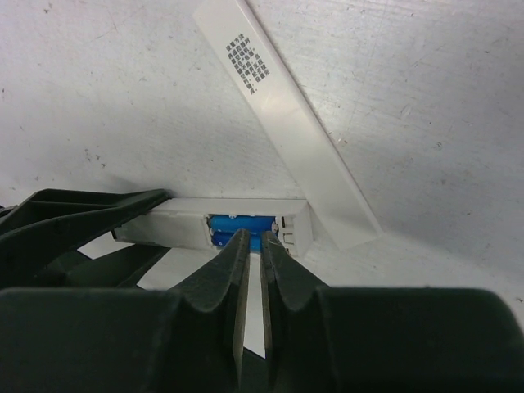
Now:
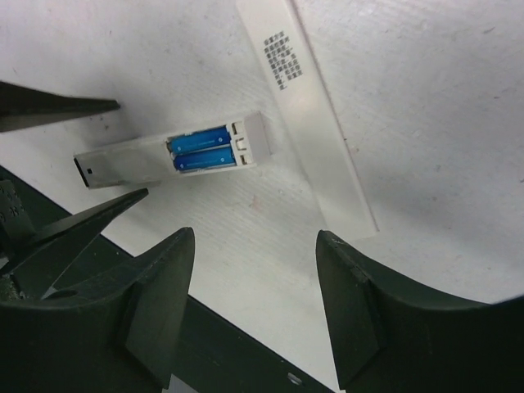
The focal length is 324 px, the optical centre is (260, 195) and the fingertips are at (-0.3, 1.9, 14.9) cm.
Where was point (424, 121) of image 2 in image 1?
[411, 96]
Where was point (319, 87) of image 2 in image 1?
[290, 82]
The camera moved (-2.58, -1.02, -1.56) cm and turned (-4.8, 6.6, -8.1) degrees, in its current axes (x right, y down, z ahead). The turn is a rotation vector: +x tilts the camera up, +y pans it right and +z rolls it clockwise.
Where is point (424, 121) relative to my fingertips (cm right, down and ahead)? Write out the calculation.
Match in image 1: (411, 96)
Lens distortion: small
Corrected for the turn = (411, 96) rotated by (4.8, -6.6, 8.1) degrees = (385, 91)
Parallax in x = 385 - 424 = -39 px
Pixels from centre = 385 - 260 = 125 px
Depth = (focal length * move right - pixels from centre * move ahead) / parallax = (324 * (-2.58) - 125 * (-1.56)) / (-39) = (-835.92 - (-195)) / (-39) = -640.92 / (-39) = 16.4 cm
Right of the camera = (x - centre x) * depth / focal length = (424 - 260) * 16.4 / 324 = 8.3 cm
Down from the camera = (y - centre y) * depth / focal length = (121 - 195) * 16.4 / 324 = -3.7 cm
From the fingertips = (right, down, depth) - fingertips = (8.3, -3.7, 16.4) - (-0.3, 1.9, 14.9) = (8.6, -5.6, 1.5) cm
Between the fingers? no
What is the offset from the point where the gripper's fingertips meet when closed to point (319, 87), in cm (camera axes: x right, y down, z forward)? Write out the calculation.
Match in image 1: (290, 82)
Lens distortion: small
Corrected for the turn = (290, 82) rotated by (4.8, -6.6, 8.1) degrees = (271, 54)
Parallax in x = 271 - 319 = -48 px
Pixels from centre = 271 - 260 = 11 px
Depth = (focal length * move right - pixels from centre * move ahead) / parallax = (324 * (-2.58) - 11 * (-1.56)) / (-48) = (-835.92 - (-17.16)) / (-48) = -818.76 / (-48) = 17.1 cm
Right of the camera = (x - centre x) * depth / focal length = (319 - 260) * 17.1 / 324 = 3.1 cm
Down from the camera = (y - centre y) * depth / focal length = (87 - 195) * 17.1 / 324 = -5.7 cm
From the fingertips = (right, down, depth) - fingertips = (3.1, -5.7, 17.1) - (-0.3, 1.9, 14.9) = (3.4, -7.6, 2.2) cm
Between the fingers? no
